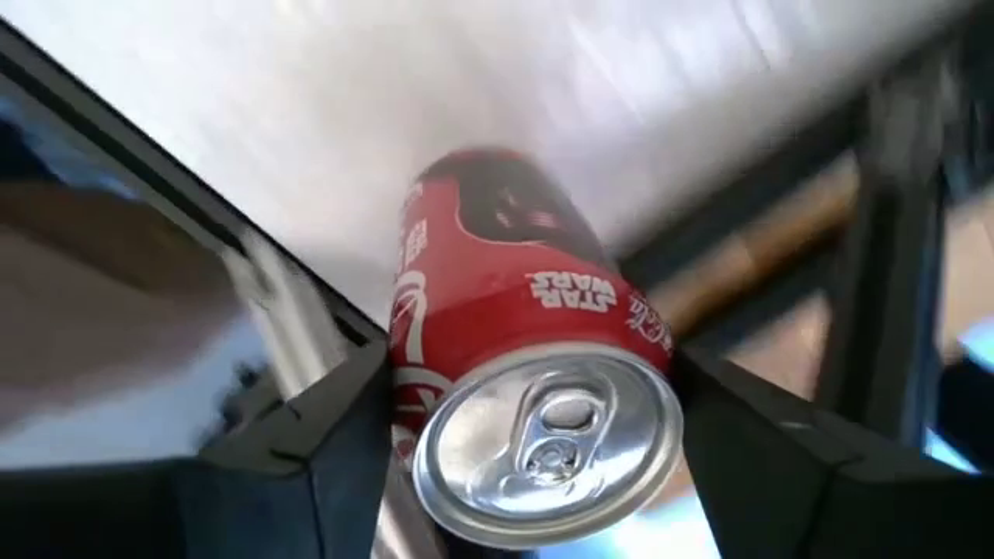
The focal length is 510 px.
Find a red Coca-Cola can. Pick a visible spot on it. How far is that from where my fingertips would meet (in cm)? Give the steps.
Where the fingertips would meet: pixel (543, 365), depth ≈ 10.9 cm
Red Coca-Cola can: pixel (513, 311), depth ≈ 8.4 cm
Forward = object depth − fingertip depth = 8.4 − 10.9 = -2.5 cm
Right of the fingertips ≈ -0.7 cm
Down from the fingertips ≈ -1.3 cm
Distance = √(forward² + right² + down²) = √((-2.5)² + (-0.7)² + (-1.3)²) = 2.9 cm
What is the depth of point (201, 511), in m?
0.036
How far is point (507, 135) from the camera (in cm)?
18.6
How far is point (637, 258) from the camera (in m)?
0.213
